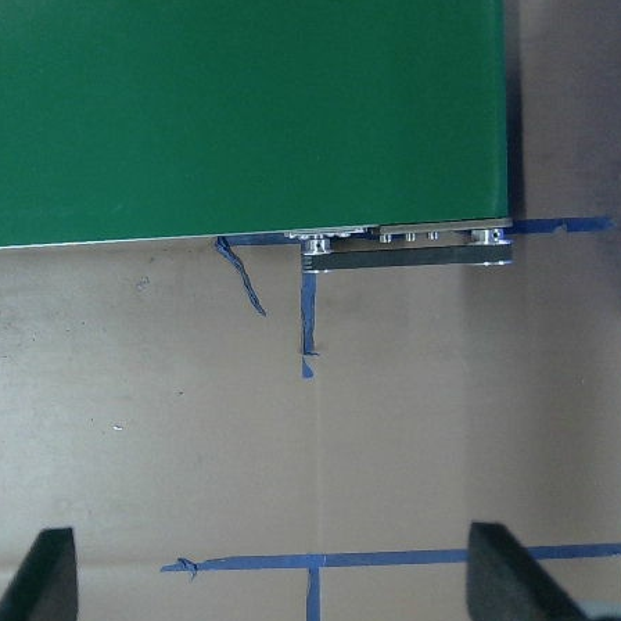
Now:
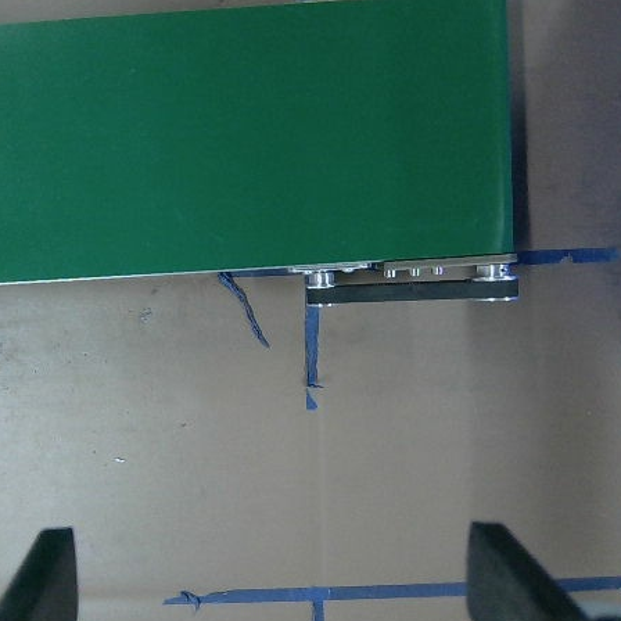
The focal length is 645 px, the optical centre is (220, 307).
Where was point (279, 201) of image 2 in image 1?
[276, 165]
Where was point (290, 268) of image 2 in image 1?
[287, 232]
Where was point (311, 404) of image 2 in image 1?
[307, 372]
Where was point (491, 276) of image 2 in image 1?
[486, 240]
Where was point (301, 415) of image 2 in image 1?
[297, 383]
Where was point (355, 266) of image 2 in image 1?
[351, 231]
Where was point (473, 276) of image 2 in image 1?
[468, 241]
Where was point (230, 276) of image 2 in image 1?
[227, 244]
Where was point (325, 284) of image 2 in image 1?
[321, 251]
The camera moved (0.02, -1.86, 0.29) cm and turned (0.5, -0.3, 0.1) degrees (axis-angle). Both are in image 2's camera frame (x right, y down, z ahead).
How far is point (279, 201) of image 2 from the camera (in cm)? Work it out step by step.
In image 1: (276, 165)
Lens distortion: small
Without the rotation = (276, 165) rotated by (-0.5, 0.3, -0.1) degrees = (279, 171)
Shift in y = 171 - 201 = -30 px
Pixels from centre = 171 - 307 = -136 px
Depth = (focal length * move down - pixels from centre * move ahead) / shift = (645 * (-1.86) - (-136) * 0.29) / (-30) = (-1199.7 - (-39.44)) / (-30) = -1160.26 / (-30) = 38.7 cm
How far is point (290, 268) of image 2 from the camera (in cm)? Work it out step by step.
In image 1: (287, 232)
Lens distortion: small
Without the rotation = (287, 232) rotated by (-0.5, 0.3, -0.1) degrees = (290, 238)
Shift in y = 238 - 268 = -30 px
Pixels from centre = 238 - 307 = -69 px
Depth = (focal length * move down - pixels from centre * move ahead) / shift = (645 * (-1.86) - (-69) * 0.29) / (-30) = (-1199.7 - (-20.01)) / (-30) = -1179.69 / (-30) = 39.3 cm
